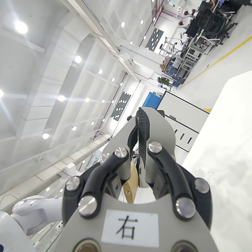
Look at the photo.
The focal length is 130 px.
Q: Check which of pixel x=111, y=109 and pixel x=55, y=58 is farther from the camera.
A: pixel x=111, y=109
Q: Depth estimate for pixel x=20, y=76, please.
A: 2.83 m
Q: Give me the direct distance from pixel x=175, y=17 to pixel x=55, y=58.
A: 6.15 m
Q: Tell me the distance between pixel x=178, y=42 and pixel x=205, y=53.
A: 1.52 m
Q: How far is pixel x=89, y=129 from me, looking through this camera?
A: 6.49 m
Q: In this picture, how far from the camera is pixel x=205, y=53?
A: 4.93 m
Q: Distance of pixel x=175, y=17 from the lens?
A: 5.77 m
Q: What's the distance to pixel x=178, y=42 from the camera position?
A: 5.76 m
